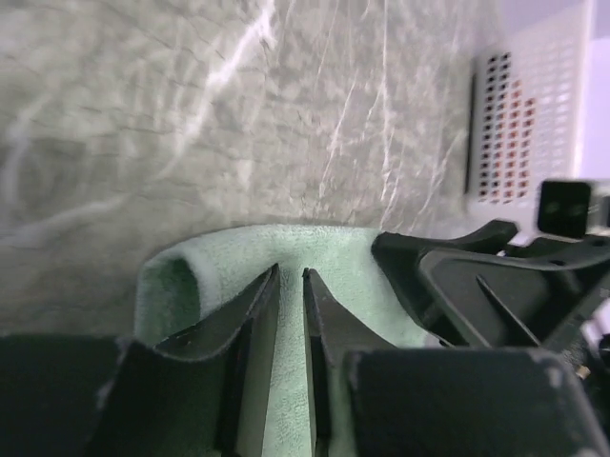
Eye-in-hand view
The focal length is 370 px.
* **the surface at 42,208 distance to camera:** 9 cm.
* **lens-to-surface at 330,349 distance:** 7 cm.
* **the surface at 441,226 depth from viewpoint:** 37 cm.
